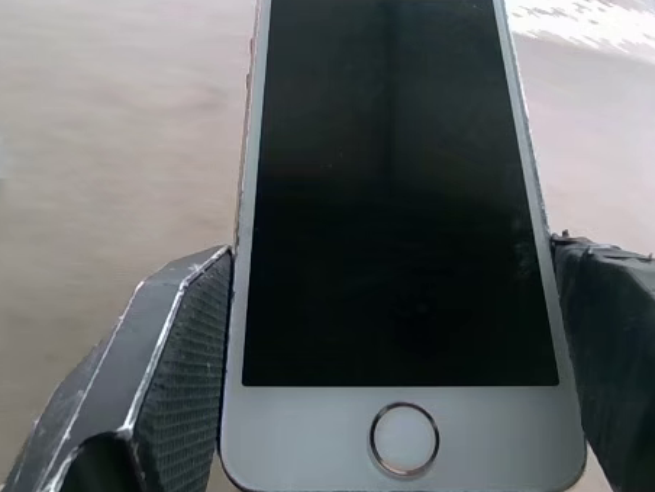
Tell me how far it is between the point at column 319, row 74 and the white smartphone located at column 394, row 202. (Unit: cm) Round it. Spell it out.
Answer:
three centimetres
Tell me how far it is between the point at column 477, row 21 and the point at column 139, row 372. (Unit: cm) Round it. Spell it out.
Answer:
ten centimetres
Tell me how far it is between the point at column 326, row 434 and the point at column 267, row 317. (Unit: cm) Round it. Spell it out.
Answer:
two centimetres
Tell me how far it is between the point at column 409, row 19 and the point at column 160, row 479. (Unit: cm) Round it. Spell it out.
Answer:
ten centimetres
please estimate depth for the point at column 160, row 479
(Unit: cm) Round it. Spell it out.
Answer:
six centimetres
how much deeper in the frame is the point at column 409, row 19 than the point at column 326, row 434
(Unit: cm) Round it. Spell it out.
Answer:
four centimetres
